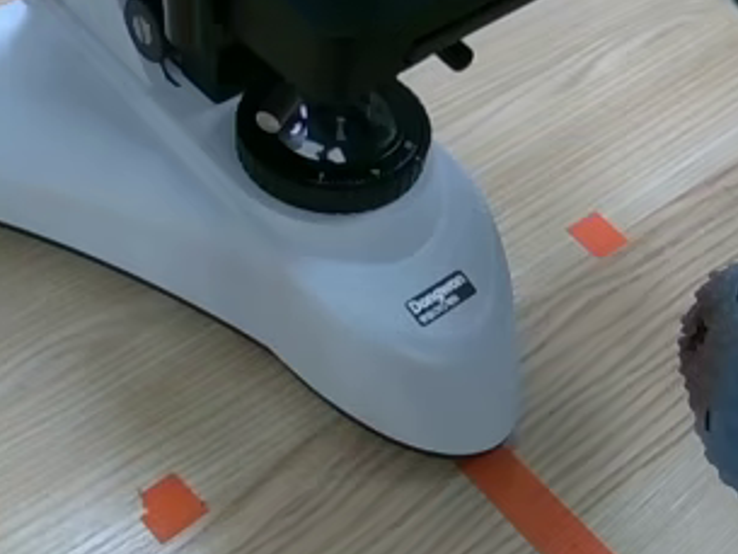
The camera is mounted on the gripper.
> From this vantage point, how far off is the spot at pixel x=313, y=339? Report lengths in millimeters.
311 mm
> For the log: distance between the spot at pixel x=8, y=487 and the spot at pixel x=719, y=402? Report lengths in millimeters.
258 mm
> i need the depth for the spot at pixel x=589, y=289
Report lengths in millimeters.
397 mm
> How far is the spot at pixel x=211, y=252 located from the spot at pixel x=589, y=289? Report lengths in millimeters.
161 mm
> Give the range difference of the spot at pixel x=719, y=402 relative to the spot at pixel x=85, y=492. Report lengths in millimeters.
-197 mm
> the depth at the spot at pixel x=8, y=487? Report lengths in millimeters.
308 mm
